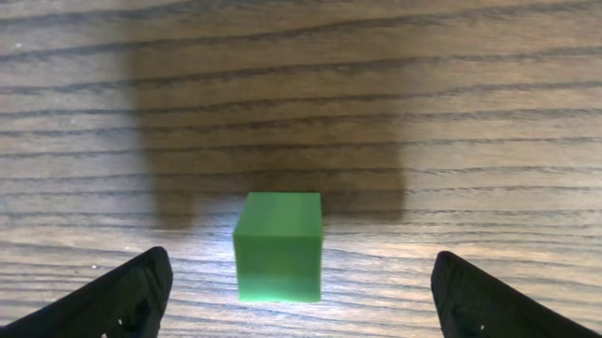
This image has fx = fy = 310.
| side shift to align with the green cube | 6 millimeters left |
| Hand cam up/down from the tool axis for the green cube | up |
